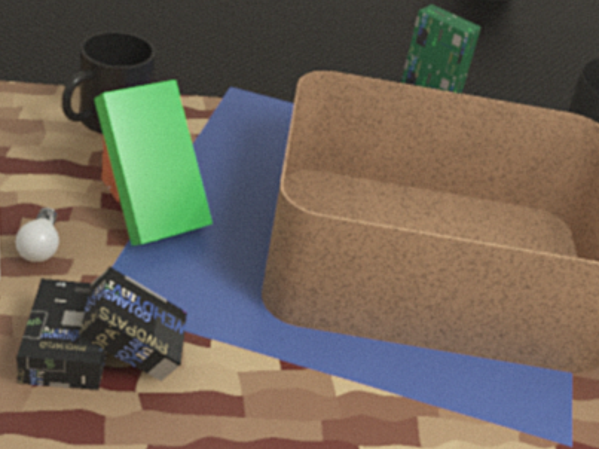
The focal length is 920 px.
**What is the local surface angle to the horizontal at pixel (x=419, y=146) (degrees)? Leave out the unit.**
90

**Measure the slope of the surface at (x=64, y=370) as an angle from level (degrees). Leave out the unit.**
90

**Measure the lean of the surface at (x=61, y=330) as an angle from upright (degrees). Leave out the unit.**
90

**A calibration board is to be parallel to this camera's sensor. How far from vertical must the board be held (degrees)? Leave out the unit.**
39

